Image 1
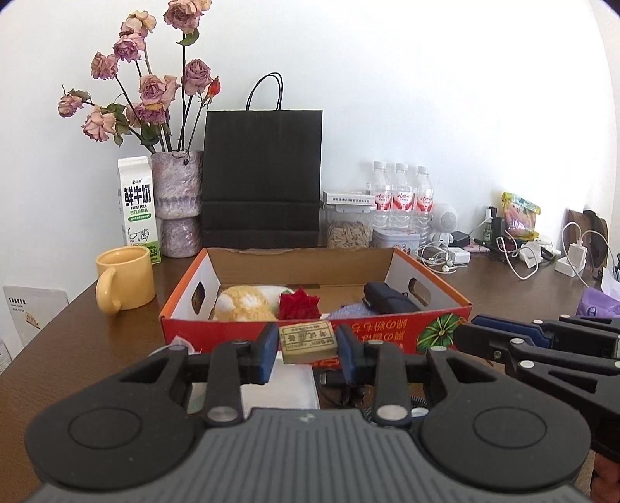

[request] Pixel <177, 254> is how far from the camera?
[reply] In camera coordinates, pixel <177, 254> has a depth of 61.2cm.
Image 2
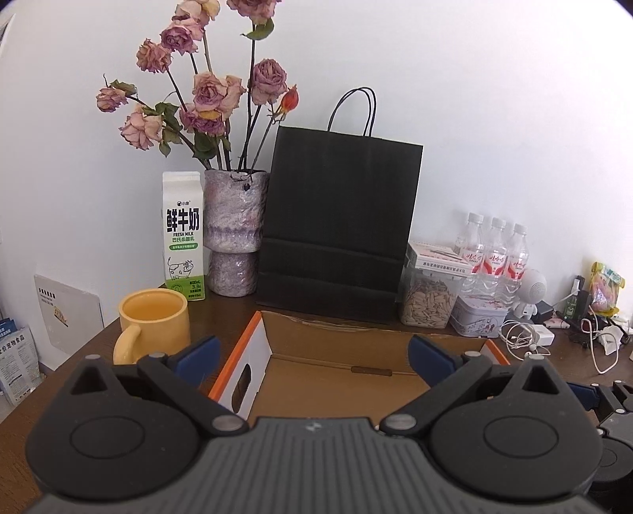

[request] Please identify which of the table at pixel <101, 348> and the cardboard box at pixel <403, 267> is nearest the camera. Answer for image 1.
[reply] Looking at the table at pixel <101, 348> and the cardboard box at pixel <403, 267>, the camera sits closer to the table.
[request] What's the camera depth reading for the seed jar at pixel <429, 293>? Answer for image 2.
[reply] Seen from the camera, the seed jar at pixel <429, 293> lies at a depth of 50.9cm.
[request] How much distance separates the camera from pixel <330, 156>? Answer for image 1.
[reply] Judging by eye, pixel <330, 156> is 69.0cm from the camera.
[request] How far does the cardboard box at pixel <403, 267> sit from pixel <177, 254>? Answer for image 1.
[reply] The distance of pixel <177, 254> from the cardboard box at pixel <403, 267> is about 48.1cm.
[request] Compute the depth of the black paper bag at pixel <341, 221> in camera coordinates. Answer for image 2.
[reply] The z-distance from the camera to the black paper bag at pixel <341, 221> is 49.8cm.
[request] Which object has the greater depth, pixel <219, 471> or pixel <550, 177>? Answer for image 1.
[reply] Of pixel <219, 471> and pixel <550, 177>, the one sitting further away is pixel <550, 177>.
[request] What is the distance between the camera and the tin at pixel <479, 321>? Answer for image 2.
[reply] The depth of the tin at pixel <479, 321> is 49.6cm.
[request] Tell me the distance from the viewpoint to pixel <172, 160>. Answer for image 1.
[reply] The distance between the lens and pixel <172, 160> is 53.2cm.
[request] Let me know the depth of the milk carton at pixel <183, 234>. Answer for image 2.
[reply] The milk carton at pixel <183, 234> appears at a camera distance of 47.0cm.
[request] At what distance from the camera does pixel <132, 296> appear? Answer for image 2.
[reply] Pixel <132, 296> lies at roughly 34.3cm from the camera.
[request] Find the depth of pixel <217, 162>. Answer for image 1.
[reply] The estimated depth of pixel <217, 162> from the camera is 56.5cm.
